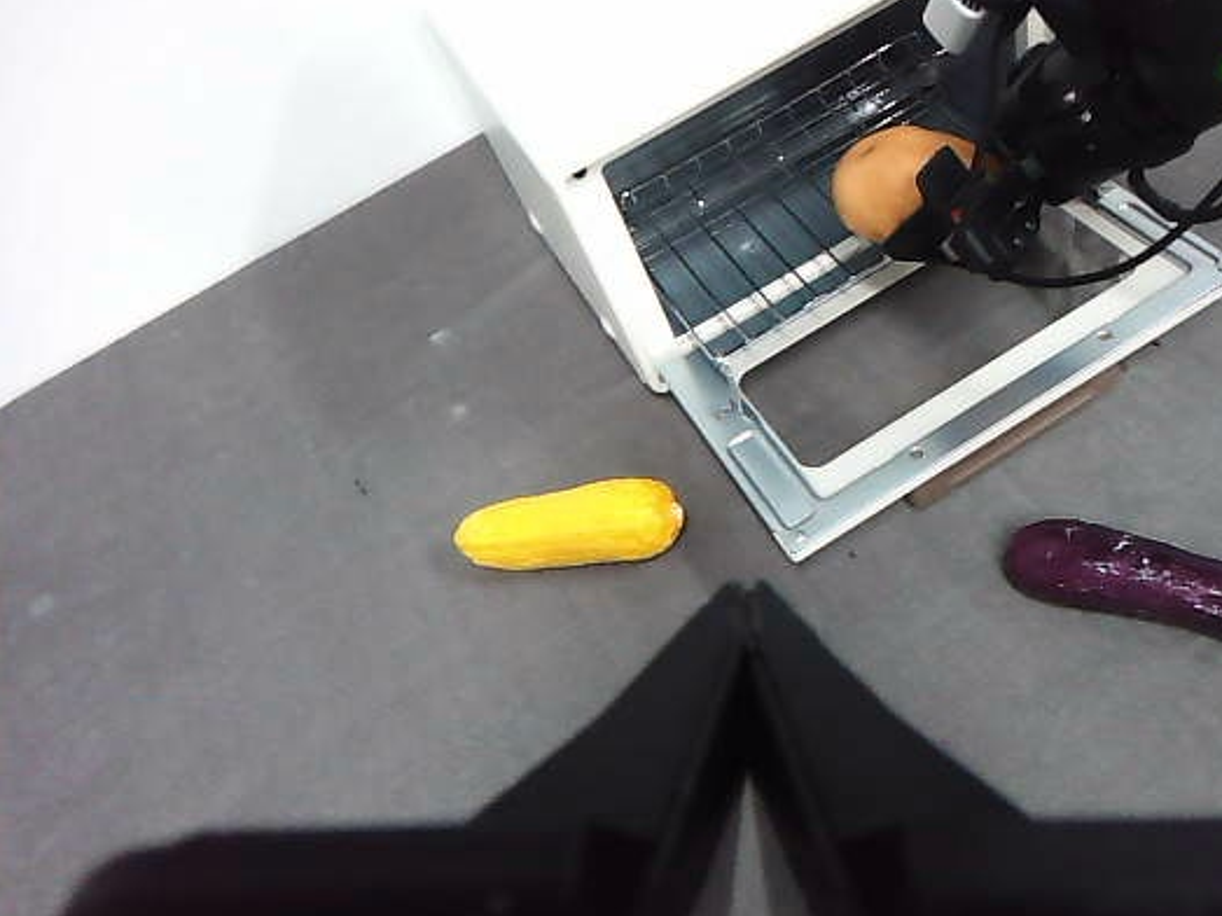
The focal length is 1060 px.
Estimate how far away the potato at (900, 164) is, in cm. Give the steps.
True span ≈ 6.5 cm
Edges: (841, 216), (938, 131)
Apparent span = √((938 - 841)² + (216 - 131)²) = 129 px
Distance = focal length · true span / apparent span = 1060 · 6.5 / 129 = 53.4 cm
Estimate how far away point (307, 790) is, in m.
0.560
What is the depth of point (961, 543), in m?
0.557
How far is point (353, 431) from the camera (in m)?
0.705
